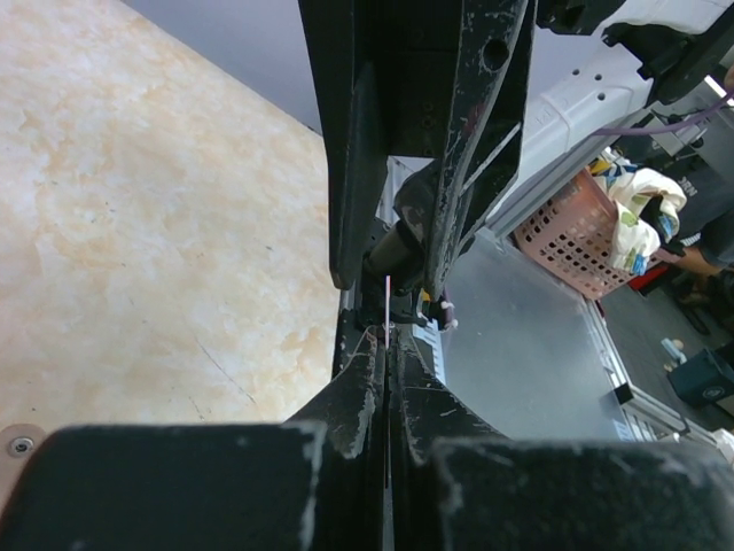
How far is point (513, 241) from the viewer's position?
0.931m

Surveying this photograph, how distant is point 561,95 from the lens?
1.485 ft

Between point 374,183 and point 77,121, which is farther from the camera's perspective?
point 77,121

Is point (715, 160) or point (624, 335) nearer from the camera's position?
point (715, 160)

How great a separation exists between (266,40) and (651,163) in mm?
769

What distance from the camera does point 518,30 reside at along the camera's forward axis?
0.498ft

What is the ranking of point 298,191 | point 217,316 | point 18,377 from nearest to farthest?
point 18,377 → point 217,316 → point 298,191

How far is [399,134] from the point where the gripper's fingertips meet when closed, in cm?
10.3

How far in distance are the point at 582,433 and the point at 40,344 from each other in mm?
607

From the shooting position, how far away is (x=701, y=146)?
3.144 feet

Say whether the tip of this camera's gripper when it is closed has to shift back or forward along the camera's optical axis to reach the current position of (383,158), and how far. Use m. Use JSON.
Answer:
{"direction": "forward", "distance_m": 0.059}

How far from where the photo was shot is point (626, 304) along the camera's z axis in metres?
4.280

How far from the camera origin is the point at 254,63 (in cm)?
71.3

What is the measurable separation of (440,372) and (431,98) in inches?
14.81

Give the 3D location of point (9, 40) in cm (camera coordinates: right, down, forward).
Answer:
(-31.8, -20.9, 45.0)

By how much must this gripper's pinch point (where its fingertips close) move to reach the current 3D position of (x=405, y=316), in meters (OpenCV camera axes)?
(0.036, 0.024, 0.385)

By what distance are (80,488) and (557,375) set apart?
741 millimetres

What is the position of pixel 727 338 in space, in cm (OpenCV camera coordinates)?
(369.1, 63.9, 486.3)

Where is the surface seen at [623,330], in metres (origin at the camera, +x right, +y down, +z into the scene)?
(2.012, 0.427, 3.784)

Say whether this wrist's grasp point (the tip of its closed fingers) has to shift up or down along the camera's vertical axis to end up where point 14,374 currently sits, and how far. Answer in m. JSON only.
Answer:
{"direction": "down", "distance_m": 0.037}

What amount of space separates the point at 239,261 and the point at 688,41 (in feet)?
1.453

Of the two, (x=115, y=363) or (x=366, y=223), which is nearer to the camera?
(x=366, y=223)

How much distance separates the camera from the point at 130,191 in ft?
1.395

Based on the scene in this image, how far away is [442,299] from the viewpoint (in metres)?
0.622

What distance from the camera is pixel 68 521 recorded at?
3.0 cm

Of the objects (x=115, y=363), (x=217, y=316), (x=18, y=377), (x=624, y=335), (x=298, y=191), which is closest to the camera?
(x=18, y=377)

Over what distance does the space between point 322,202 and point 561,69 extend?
16.39 inches
